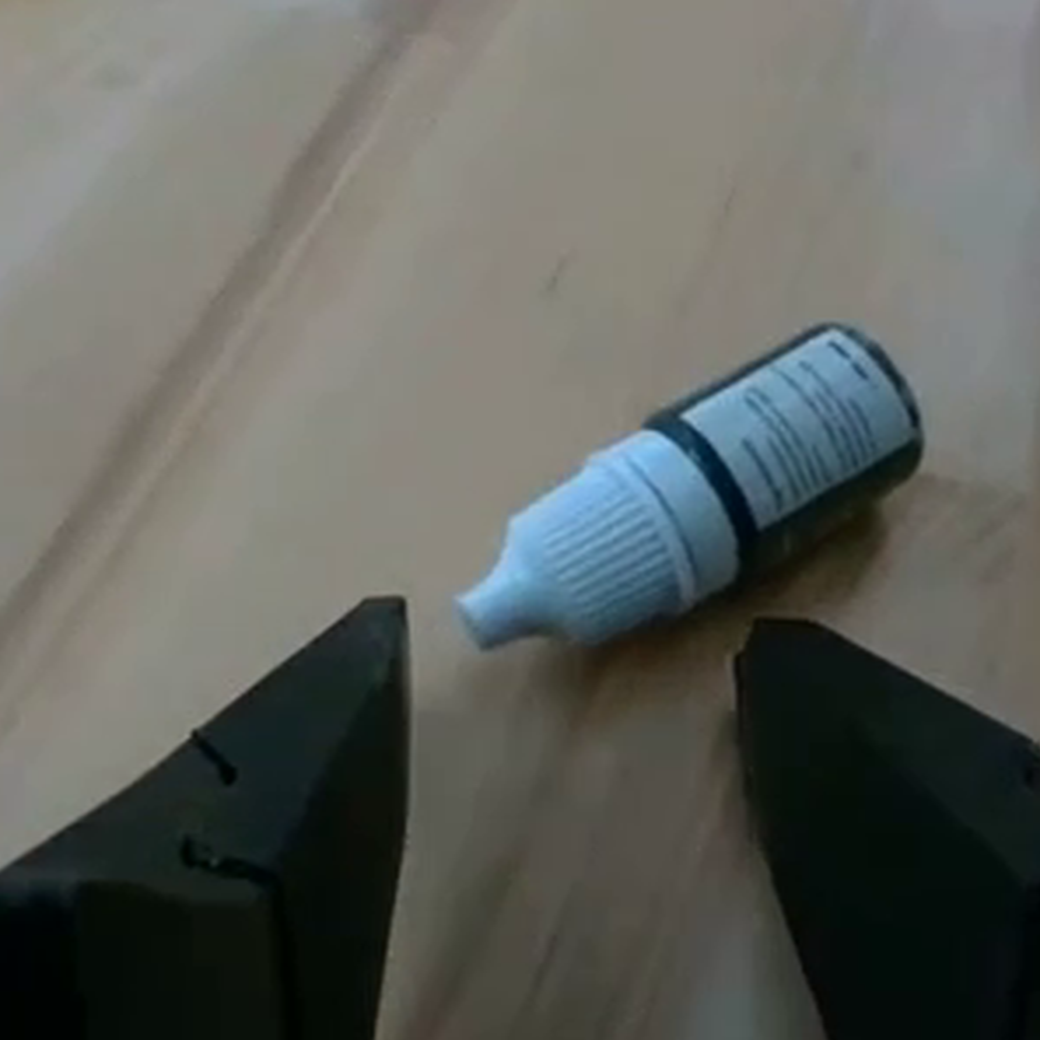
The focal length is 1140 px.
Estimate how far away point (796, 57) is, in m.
0.171
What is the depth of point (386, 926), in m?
0.093
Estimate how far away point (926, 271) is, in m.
0.142
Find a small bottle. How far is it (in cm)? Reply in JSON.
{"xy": [747, 467], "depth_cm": 10.6}
